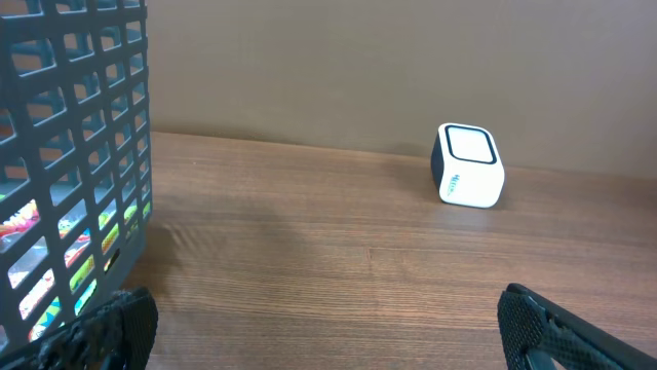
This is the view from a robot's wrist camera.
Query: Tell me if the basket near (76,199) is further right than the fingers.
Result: Nope.
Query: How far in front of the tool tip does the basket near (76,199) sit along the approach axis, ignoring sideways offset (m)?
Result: 0.091 meters or so.
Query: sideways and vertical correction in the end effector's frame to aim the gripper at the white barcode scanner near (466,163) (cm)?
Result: Go 19.8 centimeters right and 11.2 centimeters down.
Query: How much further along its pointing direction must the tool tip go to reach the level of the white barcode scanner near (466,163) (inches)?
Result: Still 14.8 inches.
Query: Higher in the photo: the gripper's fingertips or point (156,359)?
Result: In the photo, the gripper's fingertips appear higher than point (156,359).
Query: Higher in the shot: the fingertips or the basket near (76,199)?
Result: In the shot, the basket near (76,199) appears higher than the fingertips.
